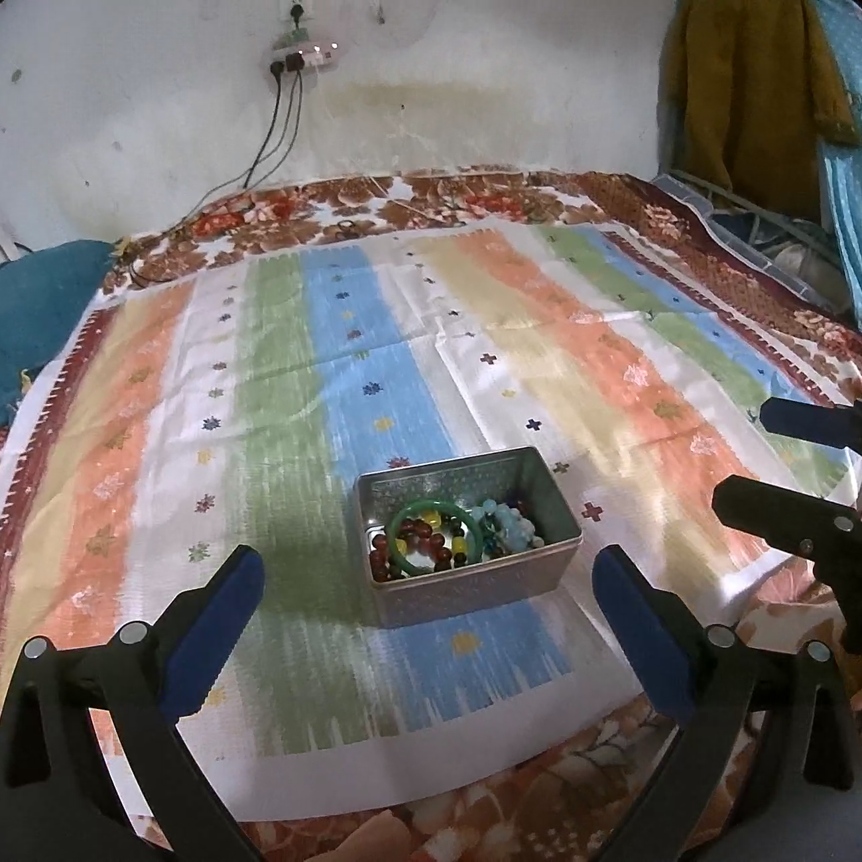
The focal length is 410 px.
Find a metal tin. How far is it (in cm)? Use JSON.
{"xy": [503, 474], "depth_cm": 32.1}
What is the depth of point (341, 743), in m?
0.20
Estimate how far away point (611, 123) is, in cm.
91.0
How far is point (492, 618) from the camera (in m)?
0.27
